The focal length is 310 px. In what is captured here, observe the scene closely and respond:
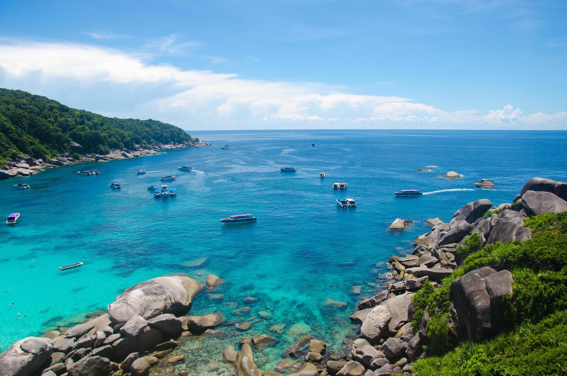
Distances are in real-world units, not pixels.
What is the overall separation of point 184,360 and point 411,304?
24785 mm

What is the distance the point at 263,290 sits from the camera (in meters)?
47.6

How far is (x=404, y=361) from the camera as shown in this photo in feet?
91.2

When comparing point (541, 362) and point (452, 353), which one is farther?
point (452, 353)

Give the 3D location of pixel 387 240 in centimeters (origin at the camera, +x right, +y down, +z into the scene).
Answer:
(2207, 1118, 6569)

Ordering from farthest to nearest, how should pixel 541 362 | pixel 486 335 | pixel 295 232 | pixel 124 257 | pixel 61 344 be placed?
pixel 295 232
pixel 124 257
pixel 61 344
pixel 486 335
pixel 541 362

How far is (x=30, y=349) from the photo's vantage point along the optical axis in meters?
28.6

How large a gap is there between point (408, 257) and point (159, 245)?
4846cm

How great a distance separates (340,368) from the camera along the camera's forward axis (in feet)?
97.2

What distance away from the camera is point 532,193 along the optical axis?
4188 cm

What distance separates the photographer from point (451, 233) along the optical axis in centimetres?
5444

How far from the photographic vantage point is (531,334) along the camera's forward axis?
65.6 feet

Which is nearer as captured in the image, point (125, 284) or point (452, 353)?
point (452, 353)

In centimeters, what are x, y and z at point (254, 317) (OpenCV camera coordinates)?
(-370, 1671, 4012)

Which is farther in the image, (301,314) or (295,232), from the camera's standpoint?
(295,232)

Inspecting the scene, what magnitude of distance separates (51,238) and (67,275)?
2241 centimetres

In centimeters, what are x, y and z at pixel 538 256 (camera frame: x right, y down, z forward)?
(2001, 537, 2433)

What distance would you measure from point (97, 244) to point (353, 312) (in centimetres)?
5396

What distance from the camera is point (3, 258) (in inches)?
2292

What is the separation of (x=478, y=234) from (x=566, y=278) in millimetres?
24000

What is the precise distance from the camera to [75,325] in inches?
1522

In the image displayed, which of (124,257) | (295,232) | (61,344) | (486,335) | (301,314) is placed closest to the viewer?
(486,335)

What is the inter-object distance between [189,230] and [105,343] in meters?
41.6
